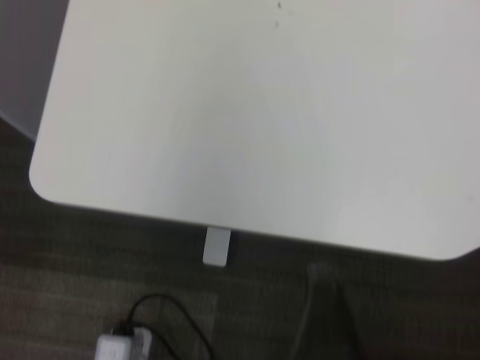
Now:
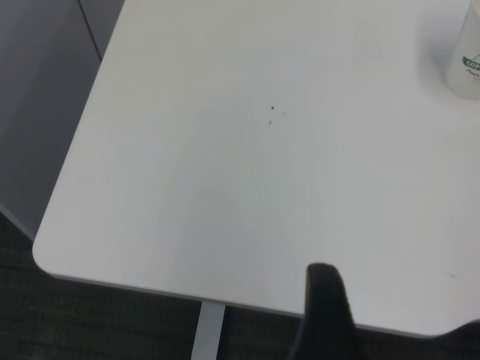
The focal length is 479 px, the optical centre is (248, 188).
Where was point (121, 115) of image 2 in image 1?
[107, 21]
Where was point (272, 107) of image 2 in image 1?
[278, 5]
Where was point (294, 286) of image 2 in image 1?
[302, 210]
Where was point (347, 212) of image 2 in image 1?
[361, 128]
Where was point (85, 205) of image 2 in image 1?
[77, 127]
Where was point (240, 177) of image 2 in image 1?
[243, 92]
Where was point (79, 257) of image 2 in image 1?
[77, 184]
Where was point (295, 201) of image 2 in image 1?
[303, 117]
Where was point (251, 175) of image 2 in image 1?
[255, 89]
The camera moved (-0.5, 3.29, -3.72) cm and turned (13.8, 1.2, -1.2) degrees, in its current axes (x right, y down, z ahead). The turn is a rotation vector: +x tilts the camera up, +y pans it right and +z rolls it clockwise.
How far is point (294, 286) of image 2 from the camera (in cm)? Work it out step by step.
Match in image 1: (302, 210)
Lens distortion: small
Without the rotation = (302, 210) rotated by (-13.8, -1.2, 1.2) degrees = (292, 330)
Shift in y = 330 - 286 = 44 px
Pixels from centre = 330 - 188 = 142 px
Depth = (focal length * move down - pixels from centre * move ahead) / shift = (479 * 3.29 - 142 * (-3.72)) / 44 = (1575.91 - (-528.24)) / 44 = 2104.15 / 44 = 47.8 cm
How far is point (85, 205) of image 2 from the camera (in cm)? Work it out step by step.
Match in image 1: (77, 127)
Lens distortion: small
Without the rotation = (77, 127) rotated by (-13.8, -1.2, 1.2) degrees = (66, 239)
Shift in y = 239 - 205 = 34 px
Pixels from centre = 239 - 188 = 51 px
Depth = (focal length * move down - pixels from centre * move ahead) / shift = (479 * 3.29 - 51 * (-3.72)) / 34 = (1575.91 - (-189.72)) / 34 = 1765.63 / 34 = 51.9 cm
